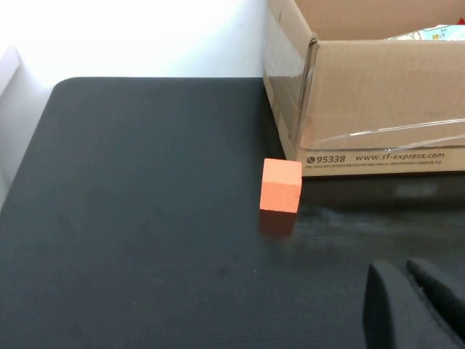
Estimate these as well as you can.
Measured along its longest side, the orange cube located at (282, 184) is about 5.1 centimetres.
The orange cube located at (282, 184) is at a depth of 40.9 centimetres.
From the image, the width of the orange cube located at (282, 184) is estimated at 3.6 centimetres.
